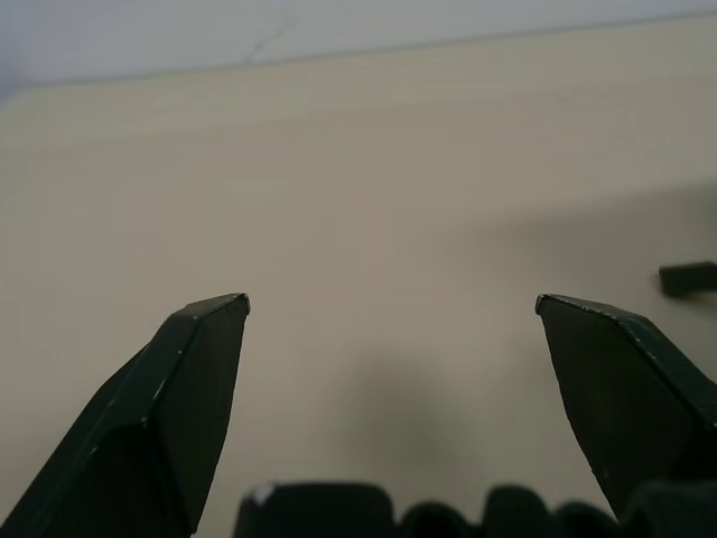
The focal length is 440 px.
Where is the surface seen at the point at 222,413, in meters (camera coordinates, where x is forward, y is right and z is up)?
(0.083, -0.026, -0.026)

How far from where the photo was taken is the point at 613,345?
75 mm

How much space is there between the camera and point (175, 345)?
69mm

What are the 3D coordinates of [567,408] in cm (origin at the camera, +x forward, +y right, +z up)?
(8.9, 4.2, -2.7)

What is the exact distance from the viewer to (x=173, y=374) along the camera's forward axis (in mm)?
64

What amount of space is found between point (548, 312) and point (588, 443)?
0.03 metres

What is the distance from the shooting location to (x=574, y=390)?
0.283 feet

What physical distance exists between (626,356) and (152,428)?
0.07 metres

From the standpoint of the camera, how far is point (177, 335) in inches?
2.79

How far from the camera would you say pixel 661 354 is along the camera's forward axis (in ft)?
0.22

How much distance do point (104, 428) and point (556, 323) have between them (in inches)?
3.37

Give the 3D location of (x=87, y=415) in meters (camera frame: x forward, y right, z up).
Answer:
(0.060, -0.037, -0.020)

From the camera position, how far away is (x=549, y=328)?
98 millimetres

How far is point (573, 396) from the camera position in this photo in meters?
0.09

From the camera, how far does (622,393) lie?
0.07m
